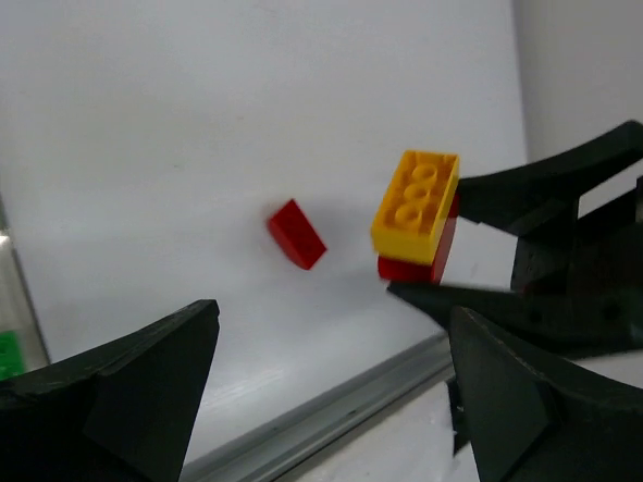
Side of the yellow brick at column 407, row 227 the gripper is on (as seen in the image): left
Sliding the green brick at column 11, row 353 over to the yellow brick at column 407, row 227 would move it in the image in this vertical direction: up.
The photo shows the green brick at column 11, row 353, relative to the red lego at column 291, row 229, on the left.
Considering only the image's vertical axis, the way the red lego at column 291, row 229 lies from the green brick at column 11, row 353 is up.
the depth move for the red lego at column 291, row 229 to reach the yellow brick at column 407, row 227, relative to the camera, is closer
